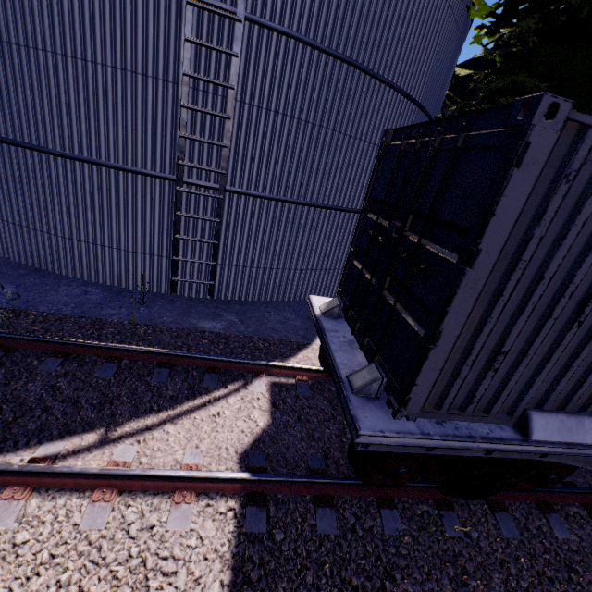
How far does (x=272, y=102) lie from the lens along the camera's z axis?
6250 mm

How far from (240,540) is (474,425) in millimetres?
2590

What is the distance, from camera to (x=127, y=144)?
6.07m

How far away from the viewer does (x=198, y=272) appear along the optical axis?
7402 mm

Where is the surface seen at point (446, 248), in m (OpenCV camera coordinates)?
(1.30, -0.41, 2.56)

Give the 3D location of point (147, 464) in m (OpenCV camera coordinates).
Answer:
(-1.70, 1.93, 3.38)

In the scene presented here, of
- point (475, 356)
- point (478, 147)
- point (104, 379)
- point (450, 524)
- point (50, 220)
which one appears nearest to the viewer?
point (478, 147)

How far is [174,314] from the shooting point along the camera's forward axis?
6695 millimetres

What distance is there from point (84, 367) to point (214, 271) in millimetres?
3396

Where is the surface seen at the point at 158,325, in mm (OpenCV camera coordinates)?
(-2882, 611, 6211)

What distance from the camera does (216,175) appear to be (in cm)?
656

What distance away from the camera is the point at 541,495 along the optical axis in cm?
404

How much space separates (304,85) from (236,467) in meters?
7.20

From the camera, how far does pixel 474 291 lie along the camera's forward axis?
7.53 feet

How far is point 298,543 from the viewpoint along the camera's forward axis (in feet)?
9.96

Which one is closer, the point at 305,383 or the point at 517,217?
the point at 517,217

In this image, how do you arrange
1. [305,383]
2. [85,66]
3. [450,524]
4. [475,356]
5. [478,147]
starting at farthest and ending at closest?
[85,66], [305,383], [450,524], [475,356], [478,147]

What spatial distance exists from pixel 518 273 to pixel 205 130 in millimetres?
6184

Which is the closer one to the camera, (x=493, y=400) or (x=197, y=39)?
(x=493, y=400)

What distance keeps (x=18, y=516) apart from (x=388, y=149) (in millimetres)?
5618

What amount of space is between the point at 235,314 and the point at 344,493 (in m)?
4.69

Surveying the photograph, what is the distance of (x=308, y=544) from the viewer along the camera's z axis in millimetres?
3047

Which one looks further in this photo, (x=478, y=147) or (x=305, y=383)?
(x=305, y=383)
